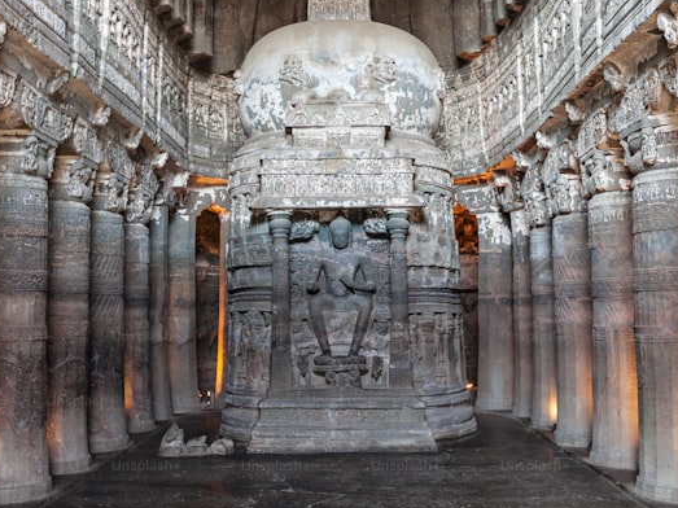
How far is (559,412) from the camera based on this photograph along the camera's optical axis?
40.2ft

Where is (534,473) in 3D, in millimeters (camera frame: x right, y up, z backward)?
(2332, -2614, -10180)

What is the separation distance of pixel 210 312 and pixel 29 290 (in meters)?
11.0

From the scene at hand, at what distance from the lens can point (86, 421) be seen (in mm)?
10858

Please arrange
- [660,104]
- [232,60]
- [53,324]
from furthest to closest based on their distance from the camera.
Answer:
1. [232,60]
2. [53,324]
3. [660,104]

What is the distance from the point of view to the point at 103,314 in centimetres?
1201

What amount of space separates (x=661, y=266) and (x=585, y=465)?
3240 mm

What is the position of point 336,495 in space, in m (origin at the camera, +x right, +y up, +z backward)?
(-0.03, -2.56, -9.08)

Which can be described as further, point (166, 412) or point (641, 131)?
point (166, 412)

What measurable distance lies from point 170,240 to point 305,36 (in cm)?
527

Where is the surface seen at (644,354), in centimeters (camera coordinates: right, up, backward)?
(319, -104, -886)

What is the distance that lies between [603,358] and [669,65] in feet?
12.9

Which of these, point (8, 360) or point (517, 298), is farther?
point (517, 298)

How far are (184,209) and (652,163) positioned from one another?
10672mm

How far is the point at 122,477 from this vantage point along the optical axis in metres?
10.2

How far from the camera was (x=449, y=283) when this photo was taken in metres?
13.1

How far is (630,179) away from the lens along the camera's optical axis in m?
10.1

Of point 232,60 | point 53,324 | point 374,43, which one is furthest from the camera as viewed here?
point 232,60

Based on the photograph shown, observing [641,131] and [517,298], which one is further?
[517,298]

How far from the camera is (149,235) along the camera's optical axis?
1438cm

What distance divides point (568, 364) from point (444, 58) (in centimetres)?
918

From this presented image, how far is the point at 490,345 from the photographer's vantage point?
16.8 metres

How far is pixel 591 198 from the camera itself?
35.4ft
